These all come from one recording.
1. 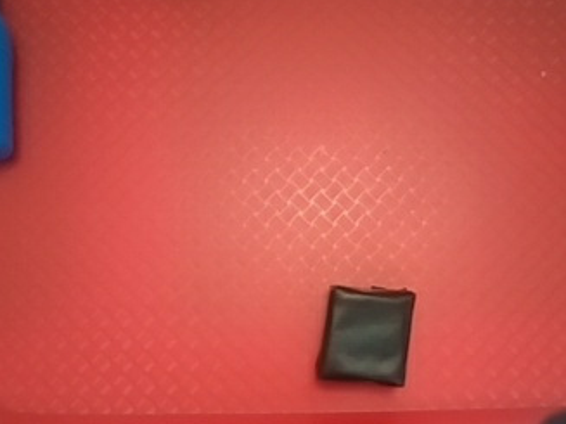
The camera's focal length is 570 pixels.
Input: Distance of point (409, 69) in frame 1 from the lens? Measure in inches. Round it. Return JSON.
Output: {"estimate_in": 13}
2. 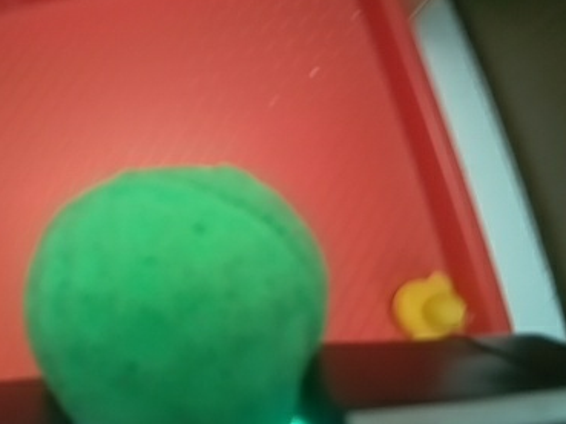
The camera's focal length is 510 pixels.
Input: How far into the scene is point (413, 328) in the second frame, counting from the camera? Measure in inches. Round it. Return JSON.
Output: {"estimate_in": 11}
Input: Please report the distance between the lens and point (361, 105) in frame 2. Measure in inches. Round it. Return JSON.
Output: {"estimate_in": 12}
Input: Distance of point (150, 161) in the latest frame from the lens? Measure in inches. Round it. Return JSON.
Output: {"estimate_in": 11}
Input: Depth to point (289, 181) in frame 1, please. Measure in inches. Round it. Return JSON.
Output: {"estimate_in": 13}
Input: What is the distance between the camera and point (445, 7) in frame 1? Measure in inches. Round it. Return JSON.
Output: {"estimate_in": 13}
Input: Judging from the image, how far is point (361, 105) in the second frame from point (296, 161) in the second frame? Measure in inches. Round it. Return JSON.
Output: {"estimate_in": 2}
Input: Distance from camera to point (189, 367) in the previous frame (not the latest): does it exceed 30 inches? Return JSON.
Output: {"estimate": false}
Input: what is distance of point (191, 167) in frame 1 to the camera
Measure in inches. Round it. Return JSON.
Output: {"estimate_in": 13}
